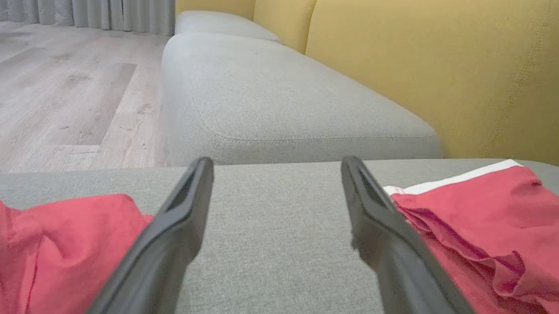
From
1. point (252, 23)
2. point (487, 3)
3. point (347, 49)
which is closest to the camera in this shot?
point (487, 3)

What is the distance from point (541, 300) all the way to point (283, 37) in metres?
1.829

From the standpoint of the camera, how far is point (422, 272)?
71mm

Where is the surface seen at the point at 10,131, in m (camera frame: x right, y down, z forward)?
(-0.939, -0.088, 1.083)

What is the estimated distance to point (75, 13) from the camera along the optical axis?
291.6 centimetres

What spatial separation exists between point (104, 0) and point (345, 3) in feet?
8.952

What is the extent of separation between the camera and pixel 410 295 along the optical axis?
0.069 meters

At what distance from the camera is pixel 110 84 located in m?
1.659

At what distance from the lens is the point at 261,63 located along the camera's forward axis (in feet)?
3.034

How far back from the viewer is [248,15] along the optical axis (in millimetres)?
2553

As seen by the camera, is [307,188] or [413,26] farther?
[413,26]

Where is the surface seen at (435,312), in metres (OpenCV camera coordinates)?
(0.031, 0.030, 0.064)

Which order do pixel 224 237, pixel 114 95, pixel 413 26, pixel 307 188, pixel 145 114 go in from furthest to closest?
1. pixel 114 95
2. pixel 145 114
3. pixel 413 26
4. pixel 307 188
5. pixel 224 237

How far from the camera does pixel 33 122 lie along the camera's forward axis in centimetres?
116.7

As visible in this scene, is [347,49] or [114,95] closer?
[347,49]

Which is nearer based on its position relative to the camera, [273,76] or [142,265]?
[142,265]

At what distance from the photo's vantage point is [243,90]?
2.269 ft

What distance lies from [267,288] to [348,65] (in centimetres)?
111.5

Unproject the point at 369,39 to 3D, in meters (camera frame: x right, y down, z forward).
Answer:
(0.308, -0.400, 1.076)

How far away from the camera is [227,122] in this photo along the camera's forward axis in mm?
575

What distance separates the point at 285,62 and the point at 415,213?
803 millimetres

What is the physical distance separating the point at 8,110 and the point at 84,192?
1.304 meters

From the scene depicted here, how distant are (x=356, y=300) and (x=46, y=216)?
0.657 ft
